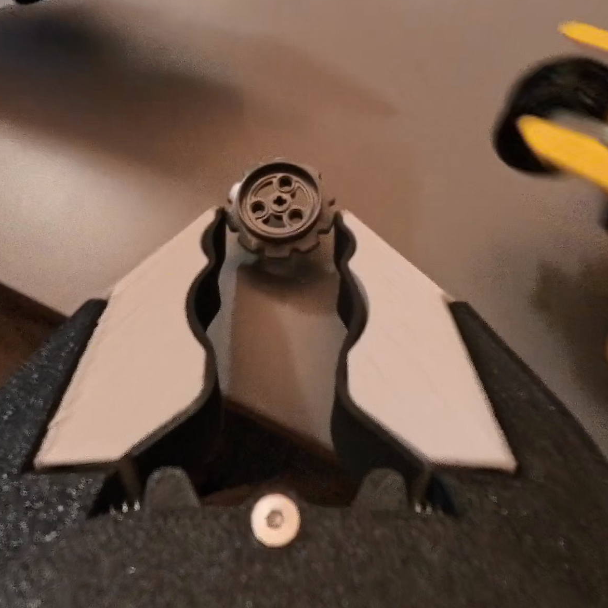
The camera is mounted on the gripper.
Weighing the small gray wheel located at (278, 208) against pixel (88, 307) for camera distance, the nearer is pixel (88, 307).
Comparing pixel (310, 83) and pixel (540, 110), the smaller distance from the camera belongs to pixel (540, 110).
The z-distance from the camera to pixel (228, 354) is 150 mm.
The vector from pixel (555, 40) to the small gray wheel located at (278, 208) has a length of 214 mm.
